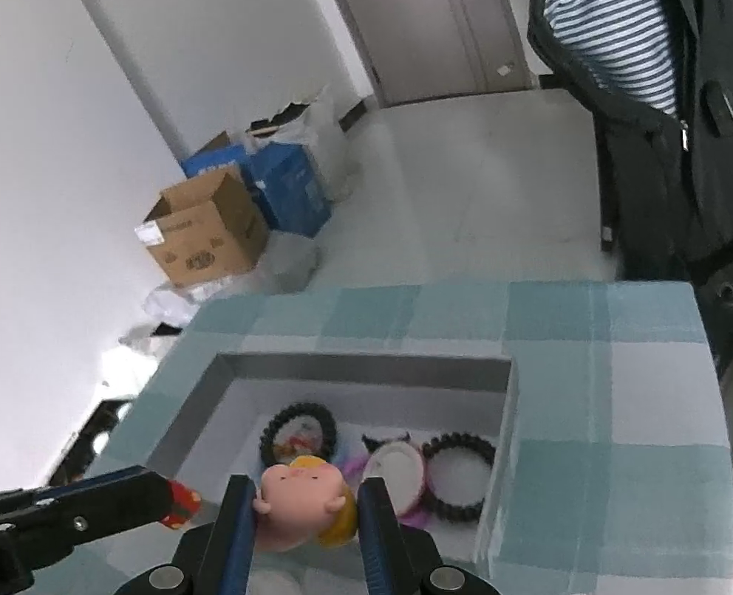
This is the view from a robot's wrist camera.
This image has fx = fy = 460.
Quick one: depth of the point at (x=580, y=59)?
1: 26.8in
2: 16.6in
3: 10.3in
3: 10.3in
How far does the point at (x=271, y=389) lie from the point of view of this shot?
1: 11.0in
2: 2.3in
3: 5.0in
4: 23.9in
1: 11.0in
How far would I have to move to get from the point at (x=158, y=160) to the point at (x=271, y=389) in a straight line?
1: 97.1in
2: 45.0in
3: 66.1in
2: 45.0in
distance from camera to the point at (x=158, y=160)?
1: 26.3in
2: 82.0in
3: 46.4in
3: 46.4in
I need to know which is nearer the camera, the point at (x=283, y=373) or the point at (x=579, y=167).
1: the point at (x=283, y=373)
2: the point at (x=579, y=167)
1: the point at (x=283, y=373)
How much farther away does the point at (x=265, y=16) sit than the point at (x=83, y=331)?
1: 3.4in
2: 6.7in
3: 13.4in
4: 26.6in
4: 26.6in
